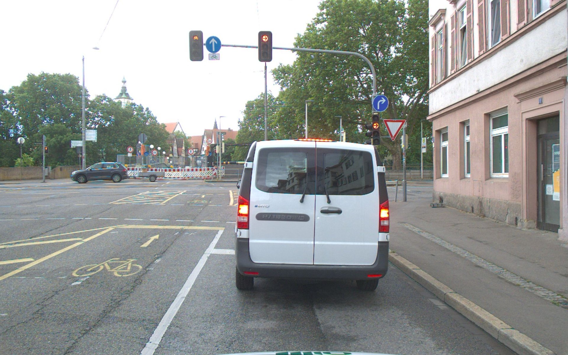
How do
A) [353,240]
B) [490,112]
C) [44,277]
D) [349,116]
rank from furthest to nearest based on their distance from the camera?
1. [349,116]
2. [490,112]
3. [44,277]
4. [353,240]

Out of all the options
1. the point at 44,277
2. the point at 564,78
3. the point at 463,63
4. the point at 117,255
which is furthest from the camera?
the point at 463,63

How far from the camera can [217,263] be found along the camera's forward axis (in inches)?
310

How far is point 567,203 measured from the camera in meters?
9.73

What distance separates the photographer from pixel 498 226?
12.0 meters

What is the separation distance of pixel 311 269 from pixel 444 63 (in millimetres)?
14205

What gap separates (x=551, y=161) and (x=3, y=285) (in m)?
11.4

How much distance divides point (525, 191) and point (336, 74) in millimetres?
35669

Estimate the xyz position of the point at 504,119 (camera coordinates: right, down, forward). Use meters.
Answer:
(6.02, -1.45, 13.30)

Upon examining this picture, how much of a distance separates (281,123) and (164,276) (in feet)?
140

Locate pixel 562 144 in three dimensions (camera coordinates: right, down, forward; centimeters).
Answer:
(573, -60, 999)

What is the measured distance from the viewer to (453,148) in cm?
1690

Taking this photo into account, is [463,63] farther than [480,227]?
Yes

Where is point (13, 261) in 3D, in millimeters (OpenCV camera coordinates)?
(-4403, 1331, 7639)

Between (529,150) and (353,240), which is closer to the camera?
(353,240)

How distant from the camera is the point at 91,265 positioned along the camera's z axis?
7.63 meters

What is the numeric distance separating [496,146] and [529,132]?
2.56m

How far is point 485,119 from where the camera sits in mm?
14095

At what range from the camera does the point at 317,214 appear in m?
5.46

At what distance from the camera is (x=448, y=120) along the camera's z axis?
1756 cm

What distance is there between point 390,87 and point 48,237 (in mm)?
38302

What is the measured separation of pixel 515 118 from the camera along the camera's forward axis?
476 inches

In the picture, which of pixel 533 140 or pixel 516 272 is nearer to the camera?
pixel 516 272
